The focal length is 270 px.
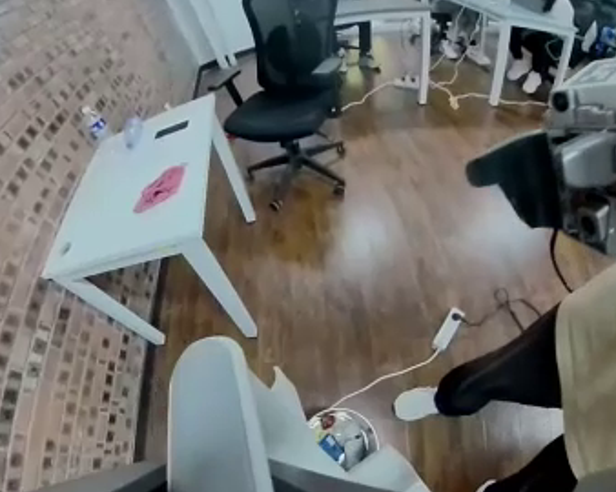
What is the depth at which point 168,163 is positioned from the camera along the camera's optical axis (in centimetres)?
82.7

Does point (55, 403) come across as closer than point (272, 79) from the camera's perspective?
Yes

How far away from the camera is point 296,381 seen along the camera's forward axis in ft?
3.546

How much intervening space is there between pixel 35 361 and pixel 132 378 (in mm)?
517

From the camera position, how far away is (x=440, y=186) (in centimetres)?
173.0

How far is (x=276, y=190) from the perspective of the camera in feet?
5.586

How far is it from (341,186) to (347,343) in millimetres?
918

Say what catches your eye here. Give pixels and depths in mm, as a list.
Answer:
- trash can [349,447]: 883 mm

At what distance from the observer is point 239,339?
1210 millimetres

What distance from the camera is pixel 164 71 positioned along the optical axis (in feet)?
7.026

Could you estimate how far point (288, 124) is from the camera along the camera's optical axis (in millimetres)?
1334

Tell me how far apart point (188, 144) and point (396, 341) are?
110.5 cm

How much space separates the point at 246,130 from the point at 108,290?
102.2cm

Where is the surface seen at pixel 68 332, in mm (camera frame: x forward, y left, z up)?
(664, 805, -260)

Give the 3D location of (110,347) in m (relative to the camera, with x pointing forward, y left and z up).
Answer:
(0.861, 0.788, -0.387)

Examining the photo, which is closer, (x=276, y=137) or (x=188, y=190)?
(x=188, y=190)

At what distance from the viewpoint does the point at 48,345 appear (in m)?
0.564

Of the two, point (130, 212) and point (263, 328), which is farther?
point (263, 328)
